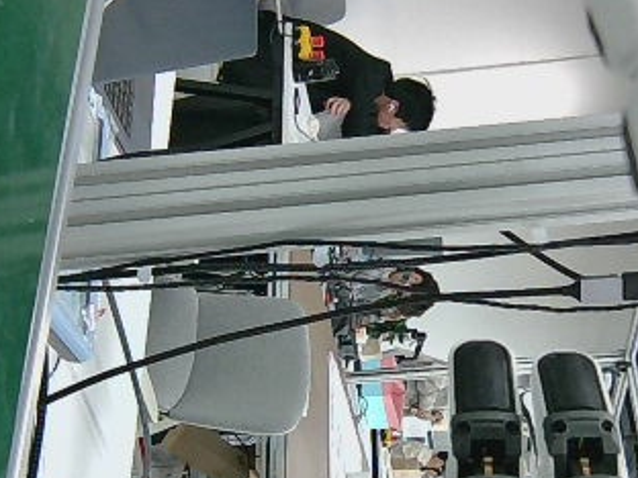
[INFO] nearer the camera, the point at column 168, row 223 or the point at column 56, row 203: the point at column 56, row 203
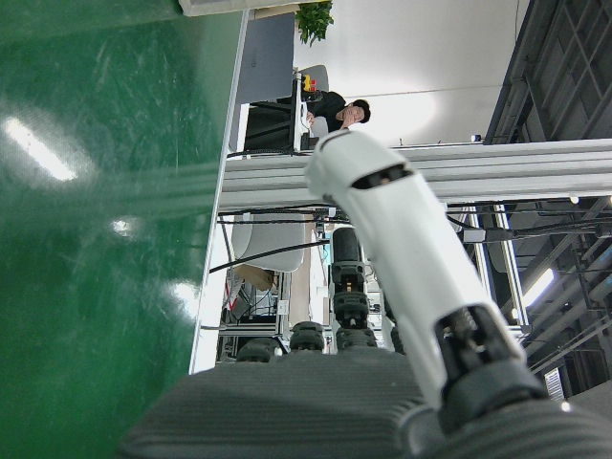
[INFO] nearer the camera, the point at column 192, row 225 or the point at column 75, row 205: the point at column 75, row 205
